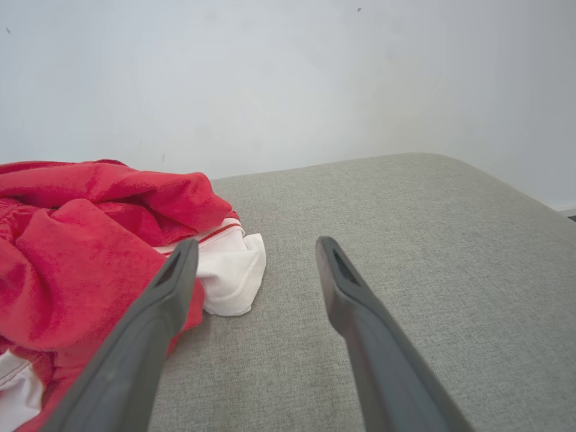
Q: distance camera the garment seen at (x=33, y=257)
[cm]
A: Around 14.1 centimetres.
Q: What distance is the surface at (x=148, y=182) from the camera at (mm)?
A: Around 196 millimetres.
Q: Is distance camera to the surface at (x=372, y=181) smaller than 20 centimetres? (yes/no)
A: No.
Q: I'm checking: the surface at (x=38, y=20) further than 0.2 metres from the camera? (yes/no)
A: Yes.
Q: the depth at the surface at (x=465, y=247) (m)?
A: Around 0.260 metres.
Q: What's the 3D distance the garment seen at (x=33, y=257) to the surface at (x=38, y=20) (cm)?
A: Around 49.4 centimetres.
